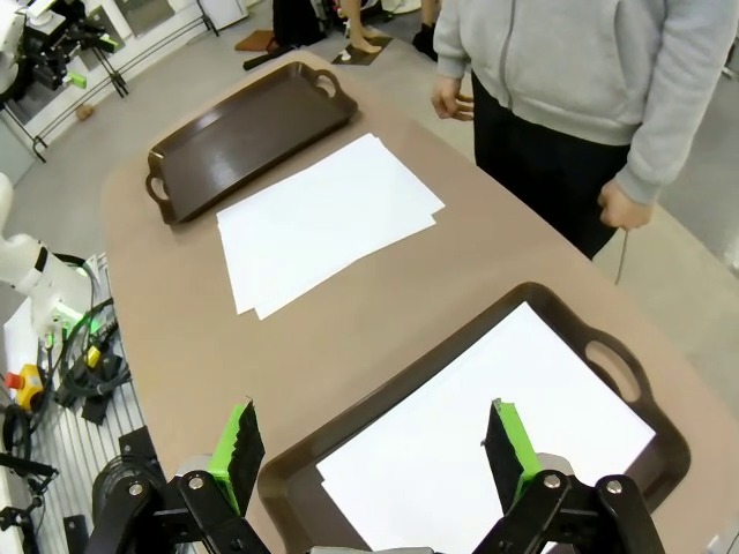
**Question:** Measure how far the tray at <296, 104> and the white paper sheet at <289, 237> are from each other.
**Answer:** 33.4 cm.

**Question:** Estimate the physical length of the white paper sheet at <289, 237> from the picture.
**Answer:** 30.9 cm.

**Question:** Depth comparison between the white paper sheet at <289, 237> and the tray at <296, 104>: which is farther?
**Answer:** The tray.

